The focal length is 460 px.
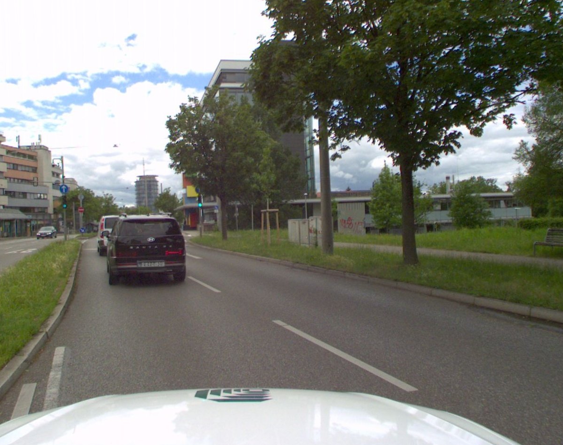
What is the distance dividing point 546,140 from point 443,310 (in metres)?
43.1

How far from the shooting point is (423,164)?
38.4ft

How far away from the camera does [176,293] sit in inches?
372

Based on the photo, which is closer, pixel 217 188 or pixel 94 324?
pixel 94 324

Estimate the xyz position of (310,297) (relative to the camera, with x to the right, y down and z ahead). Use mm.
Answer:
(488, 1395, 8839)

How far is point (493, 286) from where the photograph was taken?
839 cm

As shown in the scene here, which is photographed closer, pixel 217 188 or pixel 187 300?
pixel 187 300

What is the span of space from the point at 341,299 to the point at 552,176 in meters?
40.0

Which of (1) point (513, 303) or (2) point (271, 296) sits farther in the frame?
(2) point (271, 296)

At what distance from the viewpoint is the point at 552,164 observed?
4199cm

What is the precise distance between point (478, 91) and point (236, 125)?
56.8 ft

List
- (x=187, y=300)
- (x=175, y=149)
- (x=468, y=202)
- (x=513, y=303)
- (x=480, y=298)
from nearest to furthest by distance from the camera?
1. (x=513, y=303)
2. (x=480, y=298)
3. (x=187, y=300)
4. (x=175, y=149)
5. (x=468, y=202)

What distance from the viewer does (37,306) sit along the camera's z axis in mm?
6931

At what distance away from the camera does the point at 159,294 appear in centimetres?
920

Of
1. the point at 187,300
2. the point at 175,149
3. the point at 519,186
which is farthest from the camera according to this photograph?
the point at 519,186

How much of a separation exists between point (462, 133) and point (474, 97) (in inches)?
55.2

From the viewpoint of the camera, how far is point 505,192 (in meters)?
78.1

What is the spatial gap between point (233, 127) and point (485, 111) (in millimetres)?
15856

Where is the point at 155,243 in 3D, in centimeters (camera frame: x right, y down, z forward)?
(-291, 46, 1007)

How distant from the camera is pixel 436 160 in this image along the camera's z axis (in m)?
12.0

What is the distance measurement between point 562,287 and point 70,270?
11228 mm

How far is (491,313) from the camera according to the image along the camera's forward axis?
7.37 m

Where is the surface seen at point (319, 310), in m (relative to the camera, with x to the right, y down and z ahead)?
(0.56, 1.40, 7.51)
